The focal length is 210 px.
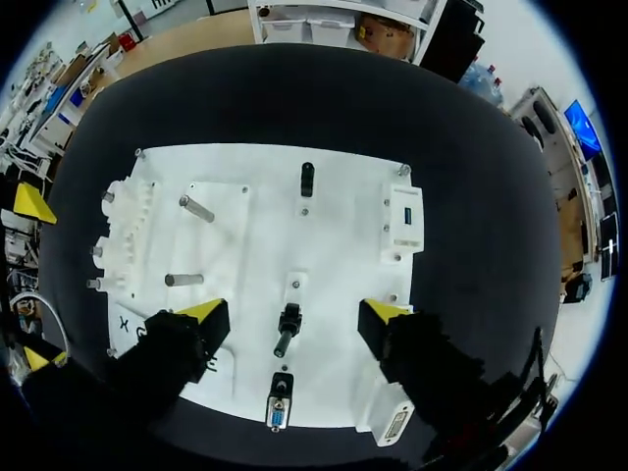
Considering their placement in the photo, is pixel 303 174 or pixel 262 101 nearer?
pixel 303 174

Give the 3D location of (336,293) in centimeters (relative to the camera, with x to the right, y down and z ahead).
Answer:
(2.3, 4.5, 14.2)

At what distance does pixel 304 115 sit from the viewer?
18.3 cm

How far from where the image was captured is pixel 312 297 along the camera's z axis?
0.464ft

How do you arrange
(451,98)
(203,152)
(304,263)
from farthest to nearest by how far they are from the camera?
(451,98)
(203,152)
(304,263)

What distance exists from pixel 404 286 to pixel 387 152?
0.121 m

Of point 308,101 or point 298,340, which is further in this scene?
point 308,101

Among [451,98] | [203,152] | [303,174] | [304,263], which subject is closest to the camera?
[303,174]

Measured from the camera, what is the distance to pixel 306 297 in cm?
14.2

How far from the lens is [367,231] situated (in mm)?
150

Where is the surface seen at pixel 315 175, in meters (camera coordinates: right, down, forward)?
(0.010, -0.044, 0.161)

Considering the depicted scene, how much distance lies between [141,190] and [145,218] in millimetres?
27

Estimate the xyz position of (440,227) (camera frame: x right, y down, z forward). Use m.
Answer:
(0.126, -0.003, 0.162)

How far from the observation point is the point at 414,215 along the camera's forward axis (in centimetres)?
13.1

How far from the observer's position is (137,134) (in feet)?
0.609

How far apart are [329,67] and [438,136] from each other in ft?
0.515

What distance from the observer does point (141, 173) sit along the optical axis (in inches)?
6.54

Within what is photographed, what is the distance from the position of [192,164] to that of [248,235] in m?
0.089

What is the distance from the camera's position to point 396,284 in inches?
5.57

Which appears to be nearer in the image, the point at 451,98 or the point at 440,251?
the point at 440,251

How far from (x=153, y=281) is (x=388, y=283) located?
19.5cm

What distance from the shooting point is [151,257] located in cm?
14.8

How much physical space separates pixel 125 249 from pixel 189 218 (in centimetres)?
8.2
